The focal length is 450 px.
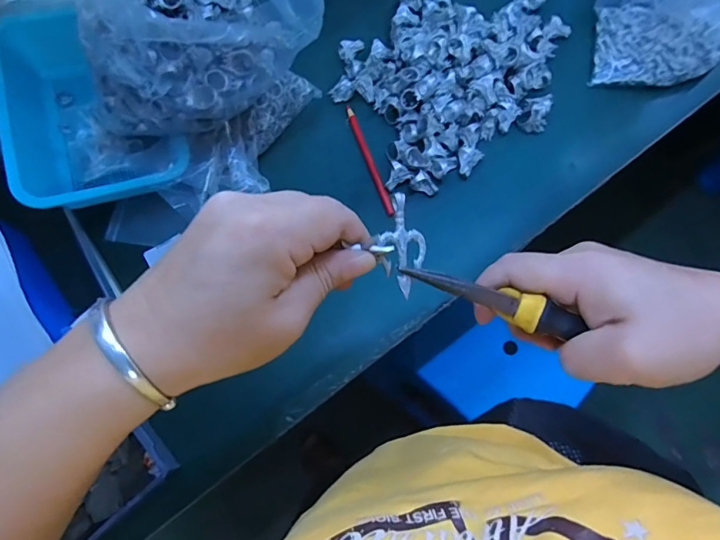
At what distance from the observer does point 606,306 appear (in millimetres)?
212

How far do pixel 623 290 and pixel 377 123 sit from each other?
0.473 metres

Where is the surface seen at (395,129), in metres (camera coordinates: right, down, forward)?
(0.048, -0.190, 0.609)

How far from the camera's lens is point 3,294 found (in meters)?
0.447

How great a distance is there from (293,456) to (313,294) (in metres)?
1.055

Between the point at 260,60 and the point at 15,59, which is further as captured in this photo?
the point at 15,59

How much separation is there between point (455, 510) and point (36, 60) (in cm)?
71.4

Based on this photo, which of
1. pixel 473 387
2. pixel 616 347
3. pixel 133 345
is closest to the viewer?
pixel 133 345

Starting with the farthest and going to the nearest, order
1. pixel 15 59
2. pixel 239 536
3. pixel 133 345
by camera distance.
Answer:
pixel 239 536 → pixel 15 59 → pixel 133 345

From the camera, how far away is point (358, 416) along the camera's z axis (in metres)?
1.162

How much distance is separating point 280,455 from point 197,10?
39.20 inches

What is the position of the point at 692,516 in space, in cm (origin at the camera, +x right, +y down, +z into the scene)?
(14.2, 10.5, 19.2)

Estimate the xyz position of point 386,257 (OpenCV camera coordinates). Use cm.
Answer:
(1.3, -0.6, 22.3)

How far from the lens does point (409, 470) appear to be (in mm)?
289

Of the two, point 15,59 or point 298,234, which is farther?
point 15,59

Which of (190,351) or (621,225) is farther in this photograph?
(621,225)

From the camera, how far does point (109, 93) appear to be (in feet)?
1.689

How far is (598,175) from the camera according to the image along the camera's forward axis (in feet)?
1.958

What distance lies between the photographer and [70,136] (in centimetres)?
59.1

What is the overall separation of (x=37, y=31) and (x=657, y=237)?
155.5 cm

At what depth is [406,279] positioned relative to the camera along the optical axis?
223 millimetres

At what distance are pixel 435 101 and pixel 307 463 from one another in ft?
3.048

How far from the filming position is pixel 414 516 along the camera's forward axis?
21.5 cm
